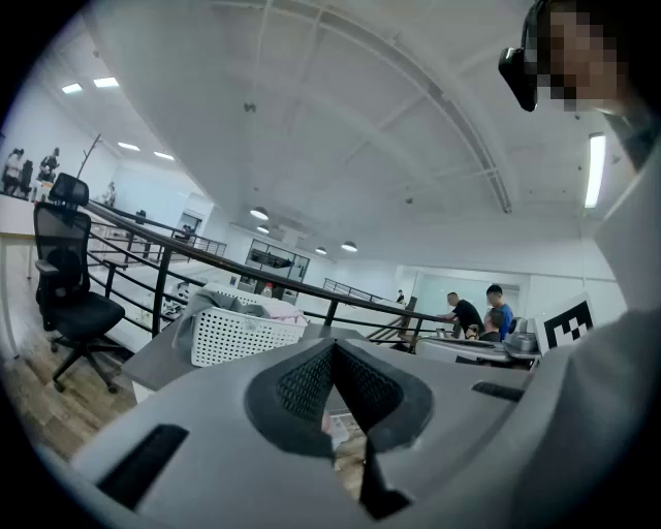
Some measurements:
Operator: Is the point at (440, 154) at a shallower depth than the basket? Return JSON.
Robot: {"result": false}
